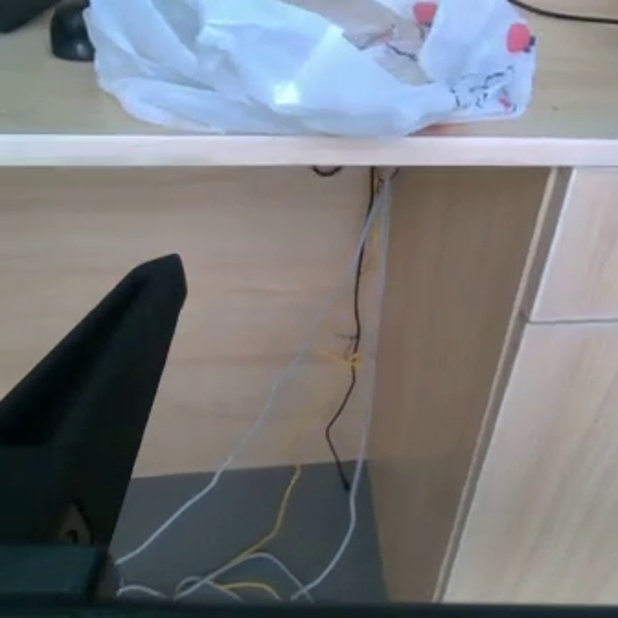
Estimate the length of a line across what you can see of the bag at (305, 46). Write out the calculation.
Actual size ~ 29.7 cm
Edge pixels: (94, 46), (537, 46)
Size in the image = 537 - 94 = 443 px
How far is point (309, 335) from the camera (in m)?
1.041
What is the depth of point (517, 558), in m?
0.694
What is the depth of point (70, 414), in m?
0.084
